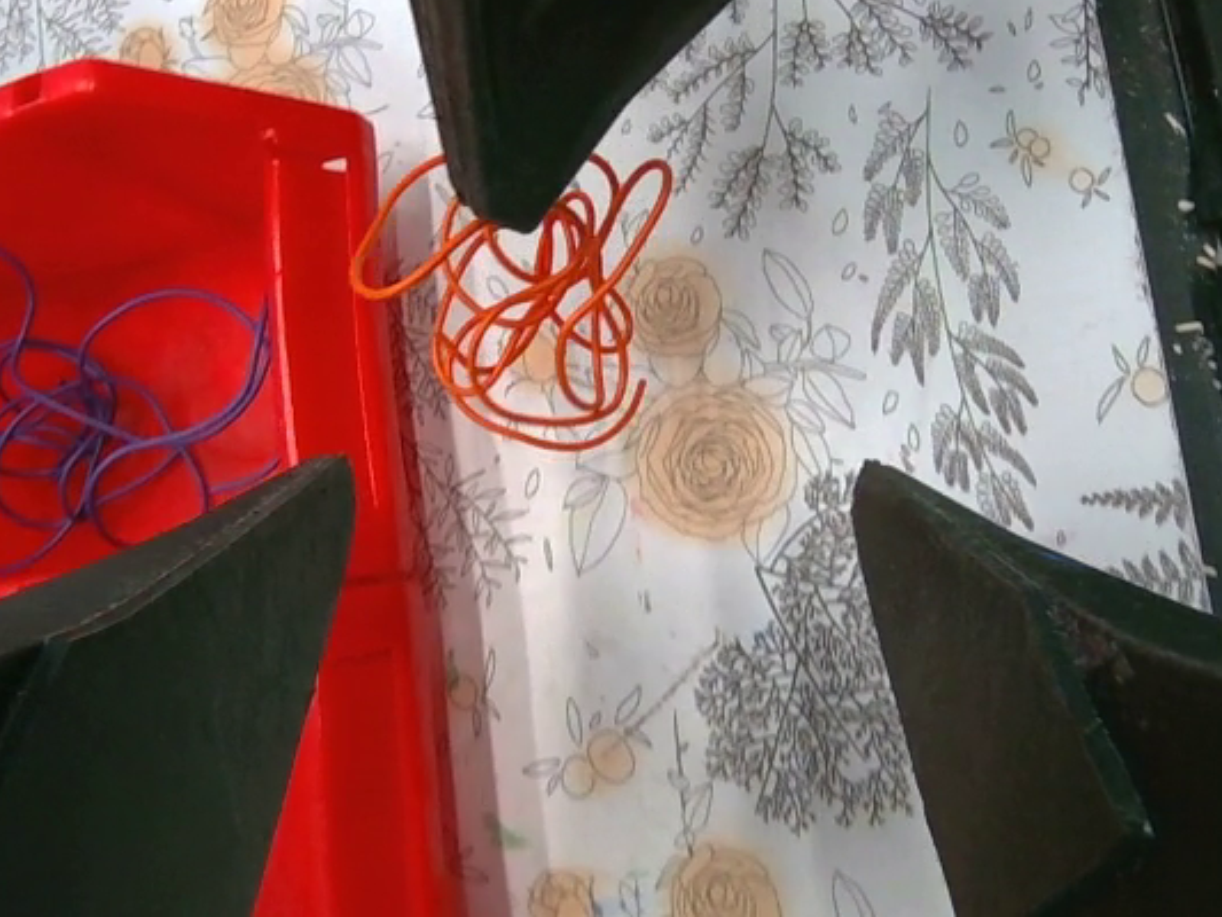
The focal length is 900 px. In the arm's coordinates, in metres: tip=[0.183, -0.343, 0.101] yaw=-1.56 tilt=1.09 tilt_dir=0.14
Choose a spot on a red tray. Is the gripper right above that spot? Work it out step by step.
Red tray: at (129, 182)
Spot straight below the gripper: (686, 508)
Error right in the picture ≈ -0.136 m
Error up in the picture ≈ 0.081 m
Picture right, in the arm's axes = (cos(yaw), sin(yaw)) = (cos(-1.56), sin(-1.56)) = (0.011, -1.000)
Picture up, in the arm's axes = (-sin(yaw), cos(yaw)) = (1.000, 0.011)
Move = error right × picture right + error up × picture up = -0.136 × (0.011, -1.000) + 0.081 × (1.000, 0.011) = (0.080, 0.137) m
Goal = tip + move = (0.183, -0.343) + (0.080, 0.137) = (0.263, -0.206) m
Length of the move = √(0.080² + 0.137²) = 0.159 m
Lined up (within 0.02 m)? 0.159 ≥ 0.02, so no
